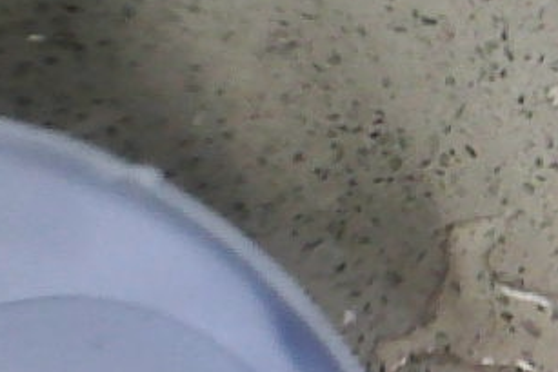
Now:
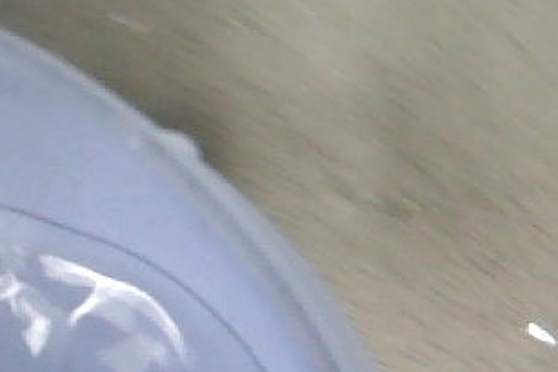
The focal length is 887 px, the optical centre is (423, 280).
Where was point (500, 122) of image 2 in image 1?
out of view
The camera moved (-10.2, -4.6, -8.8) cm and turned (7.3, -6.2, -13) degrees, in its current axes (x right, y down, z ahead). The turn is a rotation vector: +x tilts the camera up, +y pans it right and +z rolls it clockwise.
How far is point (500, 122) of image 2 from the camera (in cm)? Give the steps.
Same point in image 1: out of view, so can't triangulate
Depth by eye ≈ 30.6 cm
